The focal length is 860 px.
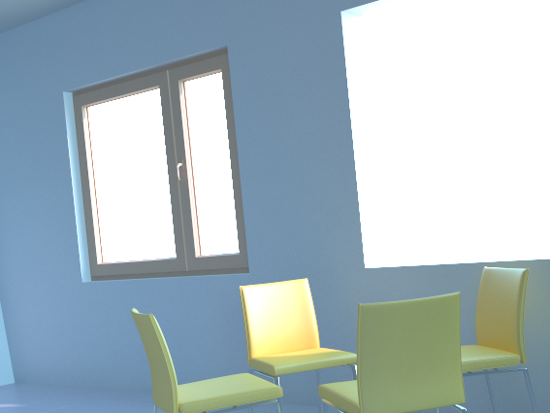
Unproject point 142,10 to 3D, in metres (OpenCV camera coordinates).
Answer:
(-0.79, -1.17, 5.17)

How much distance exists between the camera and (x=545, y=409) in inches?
146

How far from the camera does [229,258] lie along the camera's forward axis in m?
4.89

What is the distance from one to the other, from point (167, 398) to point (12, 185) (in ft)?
11.5

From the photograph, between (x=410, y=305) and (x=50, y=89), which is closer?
(x=410, y=305)

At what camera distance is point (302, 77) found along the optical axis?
175 inches

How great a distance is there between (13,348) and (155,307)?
5.26 feet

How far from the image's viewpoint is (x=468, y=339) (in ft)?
12.9

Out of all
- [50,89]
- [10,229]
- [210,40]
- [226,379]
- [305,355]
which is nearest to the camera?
[226,379]

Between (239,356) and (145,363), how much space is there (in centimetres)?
80

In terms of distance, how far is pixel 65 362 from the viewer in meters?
5.82

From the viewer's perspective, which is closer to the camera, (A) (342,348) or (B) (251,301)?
(B) (251,301)

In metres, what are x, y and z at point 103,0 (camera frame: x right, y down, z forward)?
(-1.07, -1.28, 5.39)

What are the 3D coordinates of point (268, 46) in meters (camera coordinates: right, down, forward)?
(-0.04, -0.84, 4.58)

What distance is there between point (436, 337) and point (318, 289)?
173 centimetres

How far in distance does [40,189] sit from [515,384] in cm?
353

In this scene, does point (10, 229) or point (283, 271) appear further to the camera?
point (10, 229)

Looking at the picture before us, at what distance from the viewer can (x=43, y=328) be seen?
596cm

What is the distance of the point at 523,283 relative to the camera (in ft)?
11.2

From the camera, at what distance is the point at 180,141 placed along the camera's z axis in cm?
510

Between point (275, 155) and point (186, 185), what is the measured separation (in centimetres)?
73

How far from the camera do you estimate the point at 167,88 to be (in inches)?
202

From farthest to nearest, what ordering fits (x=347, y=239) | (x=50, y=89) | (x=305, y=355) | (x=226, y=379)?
(x=50, y=89) → (x=347, y=239) → (x=305, y=355) → (x=226, y=379)
